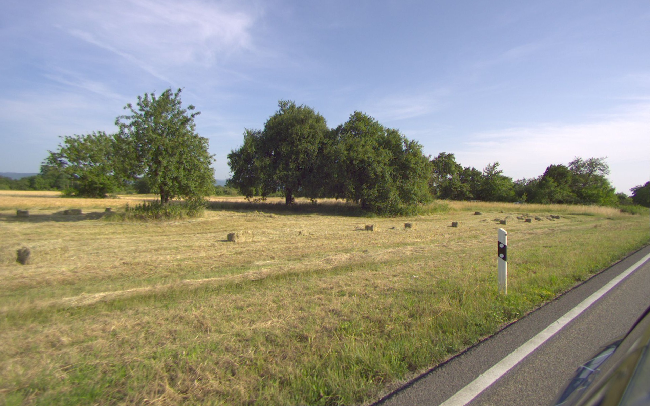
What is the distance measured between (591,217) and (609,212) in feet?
25.0

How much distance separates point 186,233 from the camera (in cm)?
1442

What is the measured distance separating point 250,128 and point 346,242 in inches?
1028

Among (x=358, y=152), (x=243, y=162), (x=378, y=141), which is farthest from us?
(x=243, y=162)

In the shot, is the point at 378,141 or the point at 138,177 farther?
the point at 378,141

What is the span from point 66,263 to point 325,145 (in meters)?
28.0

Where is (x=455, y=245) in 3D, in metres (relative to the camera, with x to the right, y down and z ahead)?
(5.58, 1.83, 13.88)

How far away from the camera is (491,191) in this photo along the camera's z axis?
70.4 m

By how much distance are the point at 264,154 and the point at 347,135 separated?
12417 millimetres

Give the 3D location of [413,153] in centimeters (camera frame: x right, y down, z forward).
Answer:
(893, -425, 3224)

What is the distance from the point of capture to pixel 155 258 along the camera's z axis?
353 inches

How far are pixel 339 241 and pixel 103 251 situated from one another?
7.83 m

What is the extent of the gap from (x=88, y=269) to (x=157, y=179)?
9.44m

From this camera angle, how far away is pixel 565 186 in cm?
6272

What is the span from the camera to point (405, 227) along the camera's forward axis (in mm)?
19793

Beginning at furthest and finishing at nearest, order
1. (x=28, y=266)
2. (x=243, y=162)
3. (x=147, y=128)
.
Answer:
(x=243, y=162) > (x=147, y=128) > (x=28, y=266)

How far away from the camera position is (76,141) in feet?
176

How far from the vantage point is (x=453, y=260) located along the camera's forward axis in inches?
392

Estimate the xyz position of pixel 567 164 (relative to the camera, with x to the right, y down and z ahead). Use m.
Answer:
(46.79, -6.34, 63.73)

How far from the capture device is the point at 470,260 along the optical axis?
933 cm

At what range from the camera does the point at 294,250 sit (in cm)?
1091

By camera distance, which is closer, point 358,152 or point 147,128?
point 147,128
